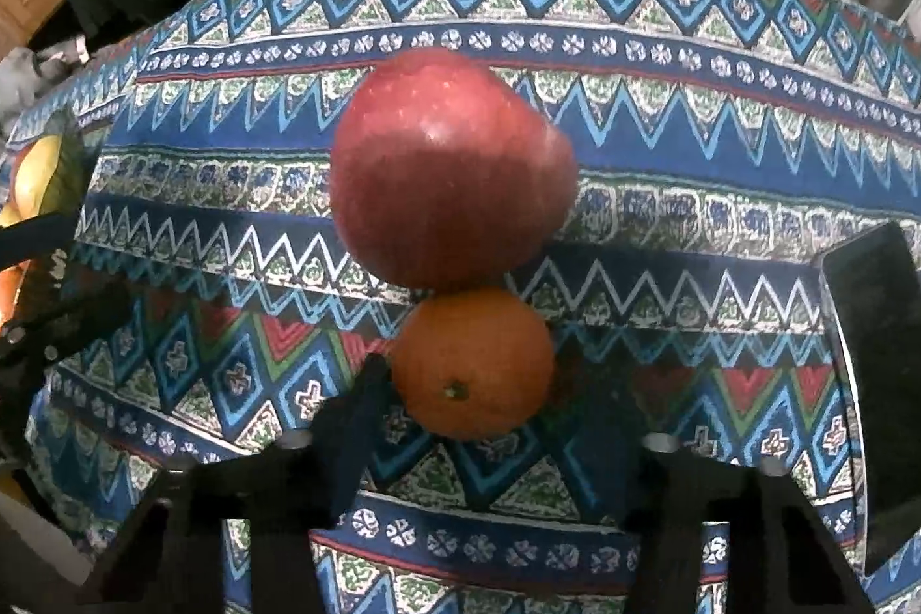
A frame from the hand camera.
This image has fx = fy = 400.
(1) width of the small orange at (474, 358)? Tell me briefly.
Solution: Approximately 43 mm.
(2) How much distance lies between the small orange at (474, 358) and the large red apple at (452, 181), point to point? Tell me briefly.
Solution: Roughly 42 mm.
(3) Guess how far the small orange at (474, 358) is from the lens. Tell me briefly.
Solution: I'd say 95 mm.
